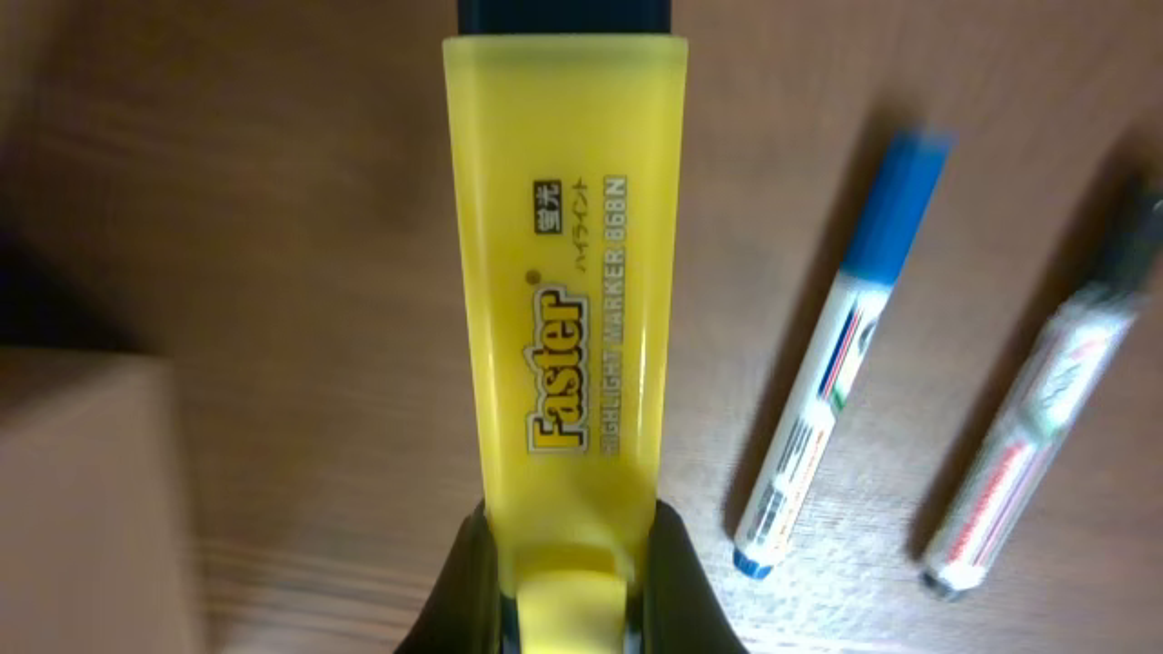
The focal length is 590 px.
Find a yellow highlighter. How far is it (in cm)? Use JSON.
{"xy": [564, 66], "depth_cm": 5.4}
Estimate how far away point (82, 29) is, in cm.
15.4
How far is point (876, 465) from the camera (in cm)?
18.9
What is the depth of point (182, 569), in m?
0.210
